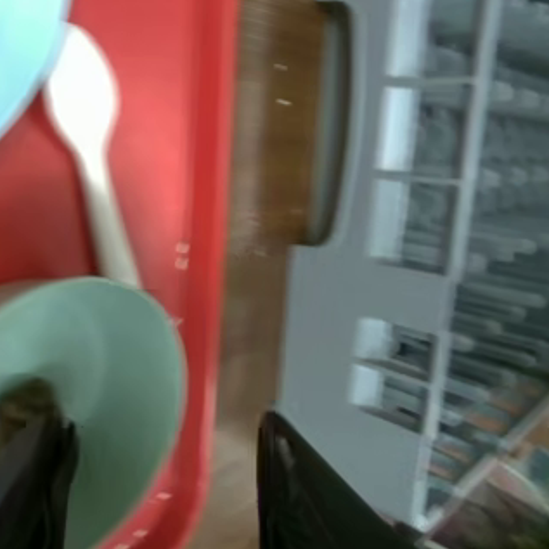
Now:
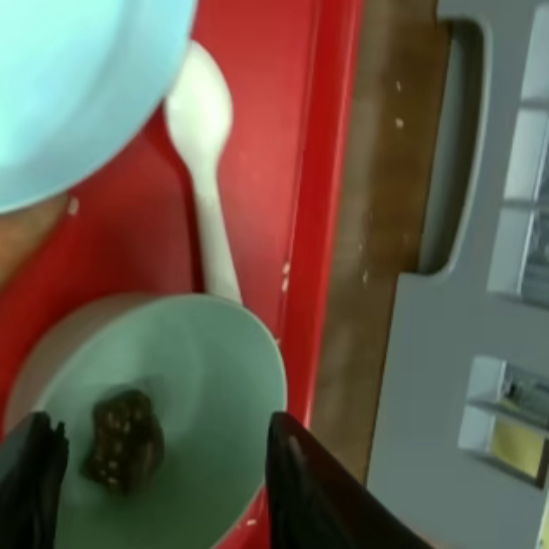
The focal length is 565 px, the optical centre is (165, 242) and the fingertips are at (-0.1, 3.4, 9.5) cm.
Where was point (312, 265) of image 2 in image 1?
[206, 242]
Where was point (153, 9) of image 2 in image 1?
out of view
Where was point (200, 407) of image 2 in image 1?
[103, 390]
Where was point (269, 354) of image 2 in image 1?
[165, 333]
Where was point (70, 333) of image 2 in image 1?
out of view
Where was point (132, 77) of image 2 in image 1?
[7, 63]
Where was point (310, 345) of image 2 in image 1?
[209, 320]
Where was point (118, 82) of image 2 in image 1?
out of view
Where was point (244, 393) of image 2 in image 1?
[146, 373]
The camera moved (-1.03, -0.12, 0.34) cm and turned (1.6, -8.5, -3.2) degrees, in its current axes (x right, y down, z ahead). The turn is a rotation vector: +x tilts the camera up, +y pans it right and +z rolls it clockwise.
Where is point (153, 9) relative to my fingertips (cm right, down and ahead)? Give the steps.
Same point in image 1: out of view, so can't triangulate
Estimated depth ≈ 20.9 cm
Right of the camera = (x - centre x) * depth / focal length = (153 - 165) * 20.9 / 565 = -0.4 cm
Down from the camera = (y - centre y) * depth / focal length = (9 - 242) * 20.9 / 565 = -8.6 cm
From the fingertips = (right, down, depth) - fingertips = (-0.4, -8.6, 20.9) - (-0.1, 3.4, 9.5) = (-0.3, -12.0, 11.4) cm
If I closed now, would that point be between the fingertips? no
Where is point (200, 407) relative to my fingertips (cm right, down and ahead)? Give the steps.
Same point in image 1: (103, 390)
Lens distortion: small
Corrected for the turn = (103, 390) rotated by (-1.6, 8.5, 3.2) degrees = (178, 405)
Disparity in x = 178 - 200 = -22 px
Pixels from centre = 178 - 165 = 13 px
Depth = (focal length * move right - pixels from centre * move ahead) / disparity = (565 * (-1.03) - 13 * 0.34) / (-22) = (-581.95 - 4.42) / (-22) = -586.37 / (-22) = 26.7 cm
Right of the camera = (x - centre x) * depth / focal length = (200 - 165) * 26.7 / 565 = 1.7 cm
Down from the camera = (y - centre y) * depth / focal length = (407 - 242) * 26.7 / 565 = 7.8 cm
From the fingertips = (right, down, depth) - fingertips = (1.7, 7.8, 26.7) - (-0.1, 3.4, 9.5) = (1.8, 4.4, 17.2) cm
If I closed now, would that point be between the fingertips? no
